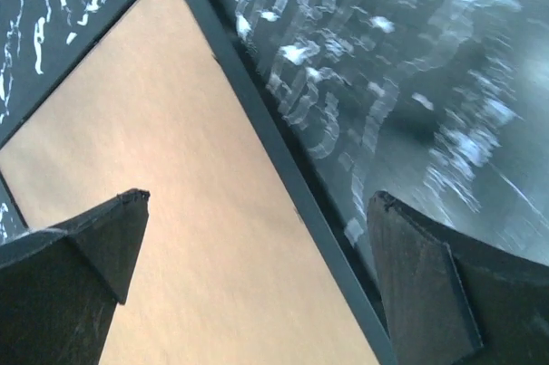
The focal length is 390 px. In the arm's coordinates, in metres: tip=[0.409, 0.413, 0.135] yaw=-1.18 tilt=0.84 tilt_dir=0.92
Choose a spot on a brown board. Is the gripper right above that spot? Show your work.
Brown board: pixel (142, 126)
Spot straight below the gripper: (347, 153)
Error right in the image ≈ -0.169 m
Error up in the image ≈ 0.009 m
Image right, in the arm's axes = (cos(yaw), sin(yaw)) = (cos(-1.18), sin(-1.18)) = (0.381, -0.925)
Image up, in the arm's axes = (-sin(yaw), cos(yaw)) = (0.925, 0.381)
Move = error right × image right + error up × image up = -0.169 × (0.381, -0.925) + 0.009 × (0.925, 0.381) = (-0.056, 0.160) m
New position = tip + move = (0.409, 0.413) + (-0.056, 0.160) = (0.353, 0.573) m
Length of the move = √((-0.056)² + 0.160²) = 0.170 m
Lined up (within 0.02 m)? 0.170 ≥ 0.02, so no
